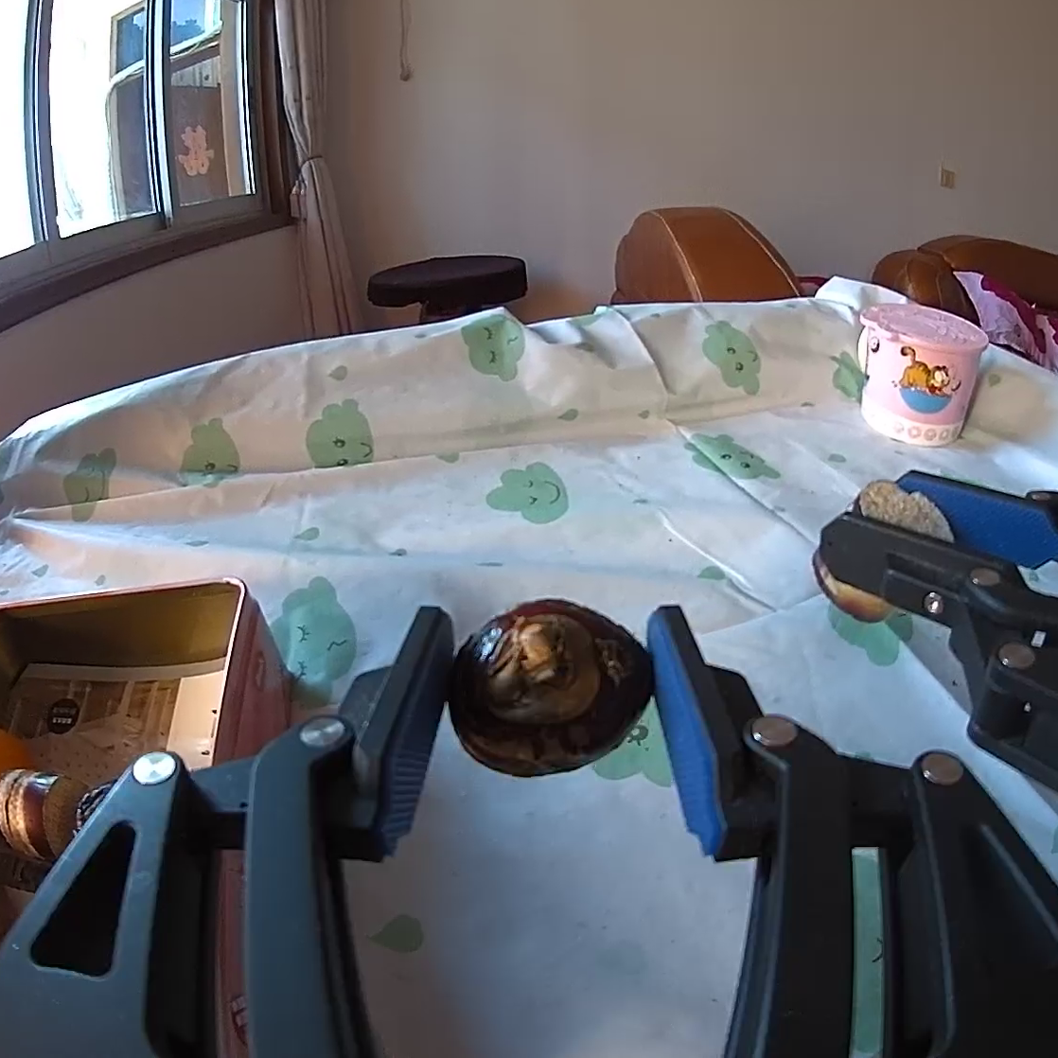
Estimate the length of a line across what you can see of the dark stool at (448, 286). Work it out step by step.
Physical span ≈ 56.5 cm
Edge pixels: (368, 298), (525, 275)
Apparent span = √((525 - 368)² + (298 - 275)²) = 159 px
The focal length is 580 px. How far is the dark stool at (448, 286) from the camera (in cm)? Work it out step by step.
Depth = focal length · physical span / apparent span = 580 · 56.5 / 159 = 206.1 cm
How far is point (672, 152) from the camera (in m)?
2.103
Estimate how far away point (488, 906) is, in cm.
12.6
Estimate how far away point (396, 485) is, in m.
0.327
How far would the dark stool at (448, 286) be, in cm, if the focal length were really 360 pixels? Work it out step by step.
Depth = focal length · physical span / apparent span = 360 · 56.5 / 159 = 127.9 cm
